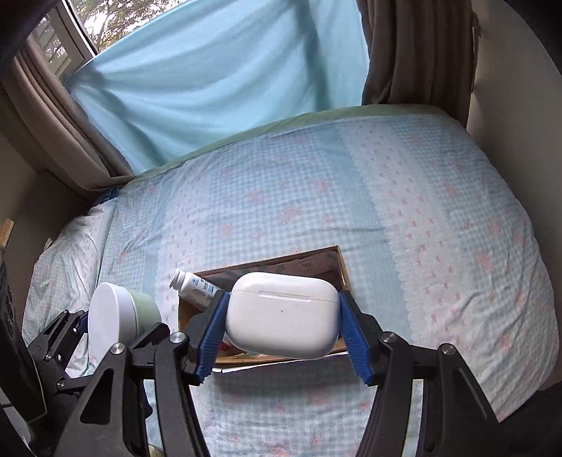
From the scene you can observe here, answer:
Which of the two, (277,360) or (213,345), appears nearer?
(213,345)

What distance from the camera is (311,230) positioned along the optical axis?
1.569 feet

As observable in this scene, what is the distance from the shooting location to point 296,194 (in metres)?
0.533

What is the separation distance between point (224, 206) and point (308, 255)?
0.320m

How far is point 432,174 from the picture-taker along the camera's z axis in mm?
452

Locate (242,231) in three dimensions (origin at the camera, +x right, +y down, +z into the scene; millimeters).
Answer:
(-95, -22, 526)

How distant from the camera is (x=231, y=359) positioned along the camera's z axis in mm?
321

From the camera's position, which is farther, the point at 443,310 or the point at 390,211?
the point at 390,211

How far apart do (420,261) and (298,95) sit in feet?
2.741

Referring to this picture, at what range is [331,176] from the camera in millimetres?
530

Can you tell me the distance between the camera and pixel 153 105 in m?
0.719

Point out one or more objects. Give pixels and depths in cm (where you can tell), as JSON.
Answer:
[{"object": "jar", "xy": [118, 315], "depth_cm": 11.3}, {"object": "wall", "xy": [520, 105]}, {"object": "light blue cloth", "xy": [218, 77], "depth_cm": 68.1}, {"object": "shallow cardboard box", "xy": [313, 262], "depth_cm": 38.2}, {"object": "white bottle", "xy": [195, 285], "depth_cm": 36.6}, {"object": "bed", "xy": [439, 211], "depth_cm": 41.0}]

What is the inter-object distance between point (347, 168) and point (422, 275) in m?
0.329

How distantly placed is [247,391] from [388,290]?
1.143 ft

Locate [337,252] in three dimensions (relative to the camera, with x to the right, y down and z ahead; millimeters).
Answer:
(95, 21, 356)

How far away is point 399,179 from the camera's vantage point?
0.475 m

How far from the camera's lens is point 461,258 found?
35.2 centimetres

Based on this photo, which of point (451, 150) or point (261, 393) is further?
point (451, 150)
